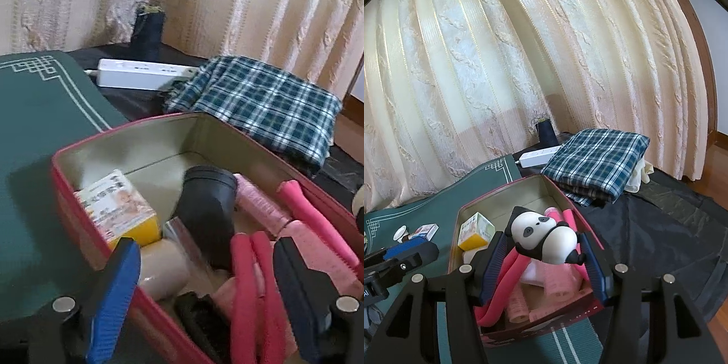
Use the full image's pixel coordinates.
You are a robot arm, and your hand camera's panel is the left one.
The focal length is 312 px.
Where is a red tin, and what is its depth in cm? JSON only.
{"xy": [77, 211], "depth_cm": 19.6}
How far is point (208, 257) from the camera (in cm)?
23.6
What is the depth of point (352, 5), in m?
1.138
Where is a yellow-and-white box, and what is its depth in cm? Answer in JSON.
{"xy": [120, 207], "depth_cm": 20.5}
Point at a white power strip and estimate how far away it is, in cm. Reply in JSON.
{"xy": [140, 72], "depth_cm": 44.6}
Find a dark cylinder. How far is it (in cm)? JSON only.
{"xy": [206, 207], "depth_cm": 24.4}
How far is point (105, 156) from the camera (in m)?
0.271
